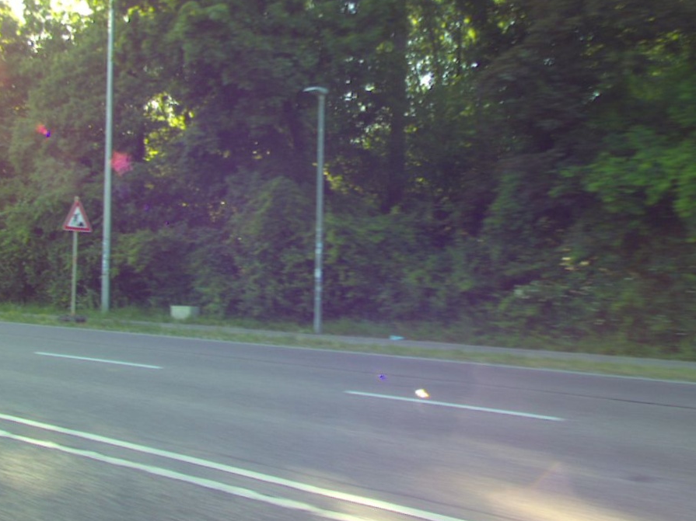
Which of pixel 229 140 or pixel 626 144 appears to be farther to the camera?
pixel 229 140

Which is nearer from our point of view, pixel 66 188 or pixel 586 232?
pixel 586 232

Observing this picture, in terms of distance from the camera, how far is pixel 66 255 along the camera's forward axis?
23.7 metres

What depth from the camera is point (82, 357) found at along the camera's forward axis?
11929 mm

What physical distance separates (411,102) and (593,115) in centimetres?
1549

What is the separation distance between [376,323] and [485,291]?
7.95 ft

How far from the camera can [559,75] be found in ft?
50.7

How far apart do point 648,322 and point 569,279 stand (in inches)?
66.9

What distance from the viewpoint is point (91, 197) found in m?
24.5

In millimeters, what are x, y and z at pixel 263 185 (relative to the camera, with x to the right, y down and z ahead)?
(-2188, -1852, 19769)

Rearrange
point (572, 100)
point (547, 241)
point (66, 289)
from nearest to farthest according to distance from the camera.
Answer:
point (572, 100) < point (547, 241) < point (66, 289)

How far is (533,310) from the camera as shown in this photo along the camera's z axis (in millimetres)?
15712

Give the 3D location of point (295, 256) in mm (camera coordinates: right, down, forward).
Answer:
(-1293, -82, 18709)

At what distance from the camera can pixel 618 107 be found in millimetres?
16515

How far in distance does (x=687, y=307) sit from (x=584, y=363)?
3.56 metres

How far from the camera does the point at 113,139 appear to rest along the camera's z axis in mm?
26821

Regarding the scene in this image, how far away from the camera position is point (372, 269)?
708 inches

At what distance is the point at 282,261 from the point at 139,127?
10.2 metres

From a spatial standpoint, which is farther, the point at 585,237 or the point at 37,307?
the point at 37,307

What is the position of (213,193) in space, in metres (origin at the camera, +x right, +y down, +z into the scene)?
(-3.72, -1.80, 21.14)

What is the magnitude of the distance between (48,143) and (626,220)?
1967 cm

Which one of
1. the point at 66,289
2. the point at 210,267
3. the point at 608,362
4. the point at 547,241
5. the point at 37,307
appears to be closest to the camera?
the point at 608,362

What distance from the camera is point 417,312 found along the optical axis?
1709cm
